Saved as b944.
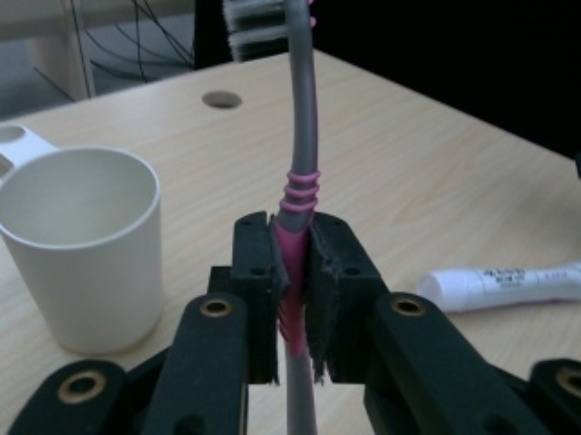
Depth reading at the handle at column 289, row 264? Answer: Around 96 mm.
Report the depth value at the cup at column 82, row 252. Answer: It's 157 mm away.
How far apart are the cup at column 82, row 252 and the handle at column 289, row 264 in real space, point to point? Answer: It comes to 106 mm.
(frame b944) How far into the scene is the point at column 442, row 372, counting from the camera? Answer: Its depth is about 57 mm.
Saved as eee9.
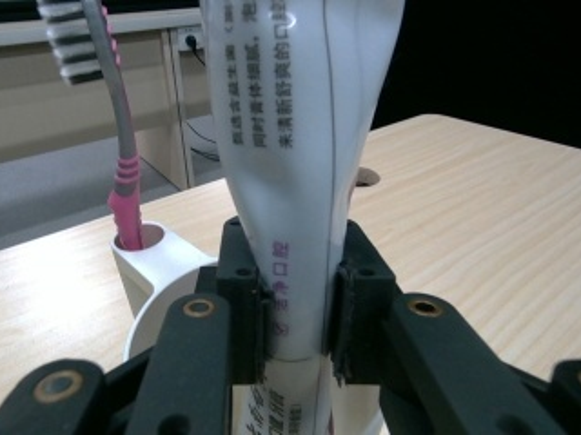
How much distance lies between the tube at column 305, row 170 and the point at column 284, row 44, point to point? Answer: Around 21 mm, point to point.
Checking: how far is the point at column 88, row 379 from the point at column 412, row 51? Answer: 1333 mm
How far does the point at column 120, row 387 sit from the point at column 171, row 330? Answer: They're about 13 mm apart.
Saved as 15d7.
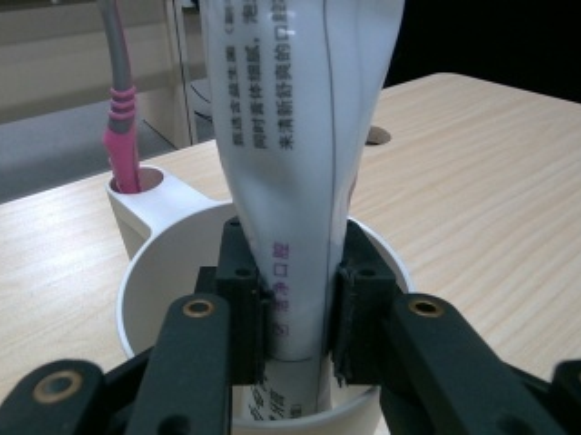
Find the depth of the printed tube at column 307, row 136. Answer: That's 67 mm.
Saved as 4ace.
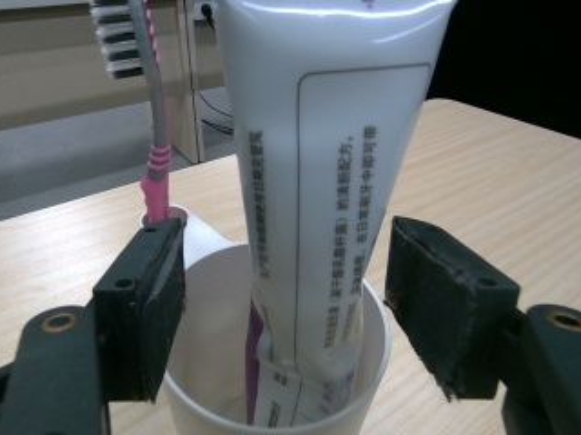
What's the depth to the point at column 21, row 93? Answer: Looks like 1185 mm.
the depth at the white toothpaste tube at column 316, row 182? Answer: 78 mm or so.
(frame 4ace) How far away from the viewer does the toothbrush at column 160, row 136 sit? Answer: Maybe 150 mm.
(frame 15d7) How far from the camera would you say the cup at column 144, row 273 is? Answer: 91 mm.
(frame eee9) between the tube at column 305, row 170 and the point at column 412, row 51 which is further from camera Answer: The point at column 412, row 51 is more distant.
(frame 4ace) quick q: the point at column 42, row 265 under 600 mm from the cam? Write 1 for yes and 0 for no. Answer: 1
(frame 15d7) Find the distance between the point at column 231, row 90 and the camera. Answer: I'd estimate 66 mm.
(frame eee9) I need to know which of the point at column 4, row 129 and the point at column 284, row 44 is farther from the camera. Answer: Looks like the point at column 4, row 129.
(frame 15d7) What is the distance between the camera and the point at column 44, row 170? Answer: The point at column 44, row 170 sits about 1569 mm away.
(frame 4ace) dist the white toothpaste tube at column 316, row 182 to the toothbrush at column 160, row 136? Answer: Around 94 mm.
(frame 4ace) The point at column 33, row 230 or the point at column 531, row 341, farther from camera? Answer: The point at column 33, row 230 is the farther one.
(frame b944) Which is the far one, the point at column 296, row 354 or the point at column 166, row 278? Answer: My answer is the point at column 166, row 278.
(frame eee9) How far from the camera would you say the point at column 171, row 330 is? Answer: The camera is 63 mm from the point at column 171, row 330.
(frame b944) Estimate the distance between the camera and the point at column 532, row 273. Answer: 288 mm or so.
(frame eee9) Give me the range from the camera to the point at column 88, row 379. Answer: Roughly 54 mm from the viewpoint.
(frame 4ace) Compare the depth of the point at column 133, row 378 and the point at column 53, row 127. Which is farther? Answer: Farther: the point at column 53, row 127
